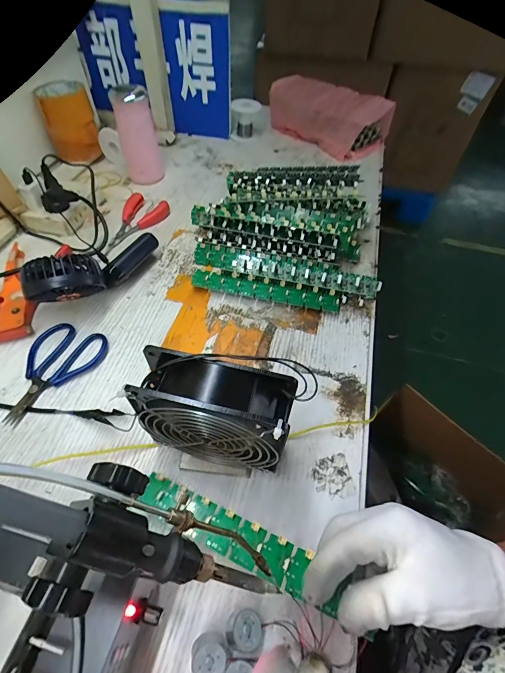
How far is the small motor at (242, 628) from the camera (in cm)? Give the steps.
Edges: (245, 607), (245, 654)
Physical span parallel to the image plane ≈ 3.4 cm
Span in the image = 654 - 607 = 47 px
Focal length ≈ 340 px
Depth = focal length · physical span / span in the image = 340 · 3.4 / 47 = 24.6 cm
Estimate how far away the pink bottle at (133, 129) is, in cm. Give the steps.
Edges: (125, 84), (148, 185)
Physical span parallel to the image plane ≈ 18.3 cm
Span in the image = √((148 - 125)² + (185 - 84)²) = 104 px
Depth = focal length · physical span / span in the image = 340 · 18.3 / 104 = 59.8 cm
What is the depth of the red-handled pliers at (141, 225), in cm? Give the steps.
Edges: (106, 247), (170, 210)
Physical span parallel to the image plane ≈ 11.9 cm
Span in the image = √((170 - 106)² + (247 - 210)²) = 74 px
Depth = focal length · physical span / span in the image = 340 · 11.9 / 74 = 54.7 cm
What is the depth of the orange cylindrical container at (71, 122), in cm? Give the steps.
Edges: (55, 80), (86, 164)
Physical span parallel to the image plane ≈ 16.5 cm
Span in the image = √((86 - 55)² + (164 - 80)²) = 90 px
Depth = focal length · physical span / span in the image = 340 · 16.5 / 90 = 62.3 cm
